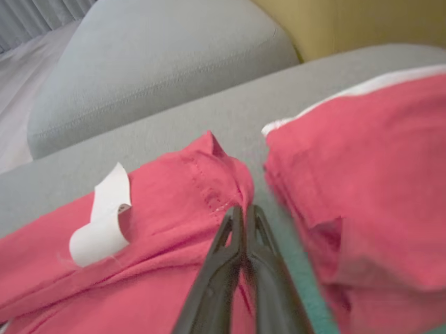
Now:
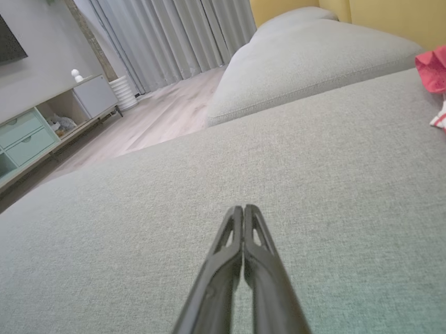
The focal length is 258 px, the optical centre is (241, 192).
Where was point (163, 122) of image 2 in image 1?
[25, 97]
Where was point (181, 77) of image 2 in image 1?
[47, 27]
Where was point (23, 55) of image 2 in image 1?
out of view
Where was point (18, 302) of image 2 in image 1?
out of view
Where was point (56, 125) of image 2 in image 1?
out of view
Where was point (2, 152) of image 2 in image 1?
out of view
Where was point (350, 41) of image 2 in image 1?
[201, 14]
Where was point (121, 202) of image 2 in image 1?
out of view
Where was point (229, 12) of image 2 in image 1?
out of view
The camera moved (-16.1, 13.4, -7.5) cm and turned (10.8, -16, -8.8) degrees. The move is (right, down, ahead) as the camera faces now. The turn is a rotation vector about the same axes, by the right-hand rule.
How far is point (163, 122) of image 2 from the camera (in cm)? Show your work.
Match in image 1: (25, 97)
Lens distortion: too large to triangulate
Depth ≈ 212.5 cm
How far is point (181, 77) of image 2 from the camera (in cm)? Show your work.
Match in image 1: (47, 27)
Lens distortion: too large to triangulate
Depth ≈ 368.9 cm
